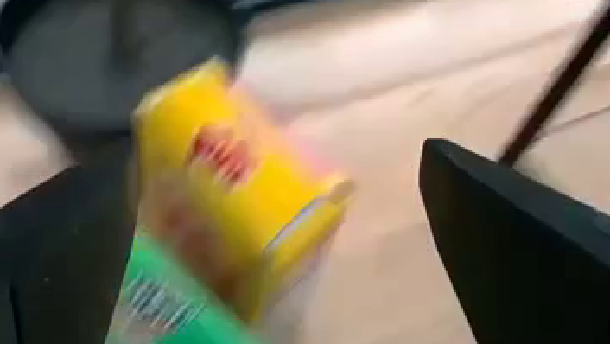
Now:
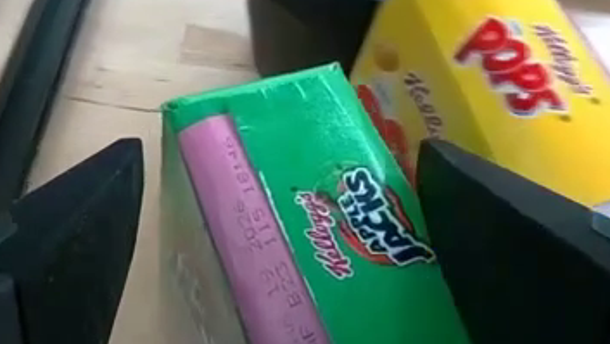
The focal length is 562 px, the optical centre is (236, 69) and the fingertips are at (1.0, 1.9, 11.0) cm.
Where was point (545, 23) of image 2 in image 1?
[233, 120]
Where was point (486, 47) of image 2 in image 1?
[203, 148]
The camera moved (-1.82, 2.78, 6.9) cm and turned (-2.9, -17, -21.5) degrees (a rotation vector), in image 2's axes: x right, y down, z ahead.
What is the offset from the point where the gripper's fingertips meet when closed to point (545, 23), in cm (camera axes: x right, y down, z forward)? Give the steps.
In image 1: (233, 120)
Lens distortion: small
Corrected for the turn = (233, 120) rotated by (2.9, 17, 21.5) degrees = (386, 120)
Disparity in x = 386 - 545 = -159 px
Pixels from centre = 386 - 236 = 150 px
Depth = (focal length * move right - pixels from centre * move ahead) / disparity = (562 * (-1.82) - 150 * 6.9) / (-159) = (-1022.84 - 1035) / (-159) = -2057.84 / (-159) = 12.9 cm
Right of the camera = (x - centre x) * depth / focal length = (545 - 236) * 12.9 / 562 = 7.1 cm
Down from the camera = (y - centre y) * depth / focal length = (23 - 69) * 12.9 / 562 = -1.1 cm
From the fingertips = (right, down, depth) - fingertips = (7.1, -1.1, 12.9) - (1.0, 1.9, 11.0) = (6.1, -3.0, 1.9) cm
Is that point where the fingertips would close? no
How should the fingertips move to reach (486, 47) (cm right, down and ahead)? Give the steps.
In image 1: (203, 148)
Lens distortion: small
Corrected for the turn = (203, 148) rotated by (2.9, 17, 21.5) degrees = (346, 135)
Disparity in x = 346 - 486 = -140 px
Pixels from centre = 346 - 236 = 110 px
Depth = (focal length * move right - pixels from centre * move ahead) / disparity = (562 * (-1.82) - 110 * 6.9) / (-140) = (-1022.84 - 759) / (-140) = -1781.84 / (-140) = 12.7 cm
Right of the camera = (x - centre x) * depth / focal length = (486 - 236) * 12.7 / 562 = 5.6 cm
Down from the camera = (y - centre y) * depth / focal length = (47 - 69) * 12.7 / 562 = -0.5 cm
From the fingertips = (right, down, depth) - fingertips = (5.6, -0.5, 12.7) - (1.0, 1.9, 11.0) = (4.6, -2.4, 1.7) cm
Is that point where the fingertips would close? no
